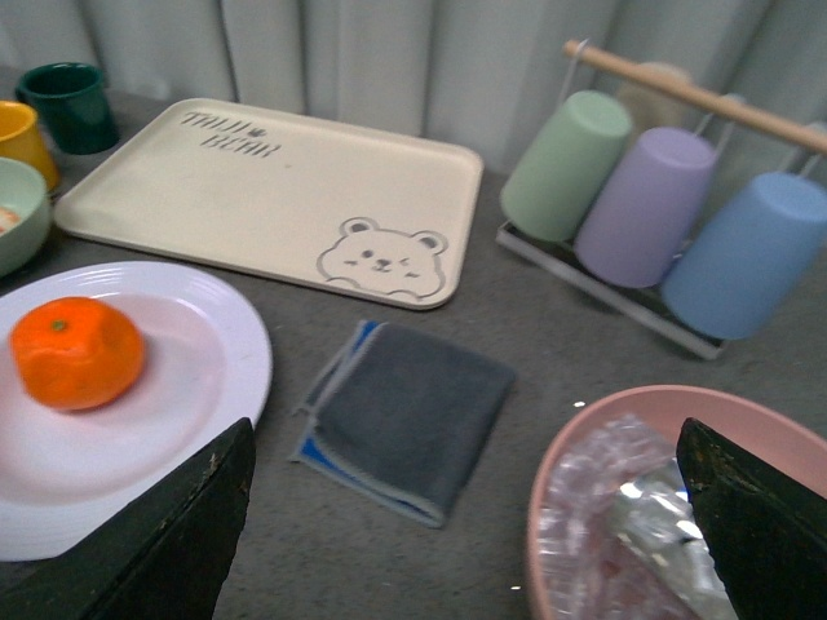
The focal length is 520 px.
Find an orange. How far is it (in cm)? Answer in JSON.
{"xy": [79, 349], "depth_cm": 32.3}
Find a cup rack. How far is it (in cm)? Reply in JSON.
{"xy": [641, 304], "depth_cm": 46.4}
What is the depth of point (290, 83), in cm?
60.9
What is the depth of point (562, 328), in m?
0.454
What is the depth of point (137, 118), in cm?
62.1
